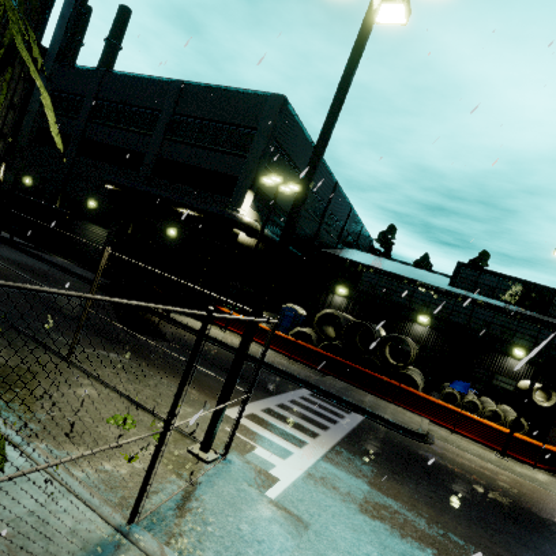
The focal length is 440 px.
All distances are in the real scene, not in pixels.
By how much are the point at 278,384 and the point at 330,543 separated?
11.0 m

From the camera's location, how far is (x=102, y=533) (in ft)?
16.2

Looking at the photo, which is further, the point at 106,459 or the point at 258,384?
the point at 258,384

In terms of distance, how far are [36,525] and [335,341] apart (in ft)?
76.8

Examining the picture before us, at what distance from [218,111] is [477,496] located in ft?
84.6

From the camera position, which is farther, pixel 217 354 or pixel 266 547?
pixel 217 354

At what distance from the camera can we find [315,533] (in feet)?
25.3

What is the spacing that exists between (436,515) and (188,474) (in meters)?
6.86

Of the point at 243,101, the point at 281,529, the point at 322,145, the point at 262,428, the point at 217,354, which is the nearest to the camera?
the point at 281,529

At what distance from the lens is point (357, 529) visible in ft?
28.1

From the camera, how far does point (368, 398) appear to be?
22607 mm

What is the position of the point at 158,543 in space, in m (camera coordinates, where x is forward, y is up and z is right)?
(5.20, -3.34, -1.51)

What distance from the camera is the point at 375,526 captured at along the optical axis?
9.02m

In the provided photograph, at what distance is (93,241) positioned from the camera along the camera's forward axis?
32.1 metres

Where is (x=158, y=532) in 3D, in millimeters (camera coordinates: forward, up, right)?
(5661, -3488, -1643)

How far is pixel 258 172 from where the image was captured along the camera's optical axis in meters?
28.1

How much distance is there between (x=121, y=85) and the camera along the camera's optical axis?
3294cm

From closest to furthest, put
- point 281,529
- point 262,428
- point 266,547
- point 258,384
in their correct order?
point 266,547
point 281,529
point 262,428
point 258,384

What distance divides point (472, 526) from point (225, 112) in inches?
1036

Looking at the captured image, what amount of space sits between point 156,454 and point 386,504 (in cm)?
718

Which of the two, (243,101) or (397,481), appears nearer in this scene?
(397,481)

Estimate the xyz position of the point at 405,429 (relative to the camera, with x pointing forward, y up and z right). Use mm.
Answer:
(18900, -6393, 5163)

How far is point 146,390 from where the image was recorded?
35.8 ft
